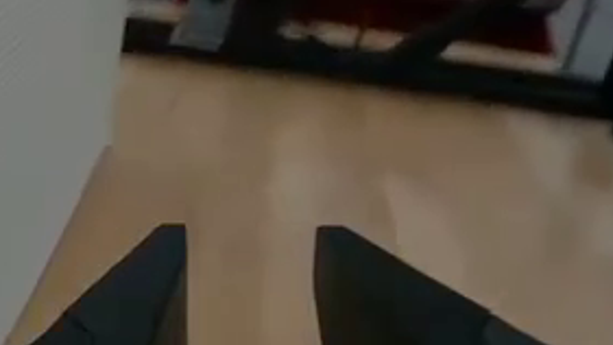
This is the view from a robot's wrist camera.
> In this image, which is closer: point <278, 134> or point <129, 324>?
point <129, 324>
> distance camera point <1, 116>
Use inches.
9.5
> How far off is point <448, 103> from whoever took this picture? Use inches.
27.7
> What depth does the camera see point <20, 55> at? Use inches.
9.7
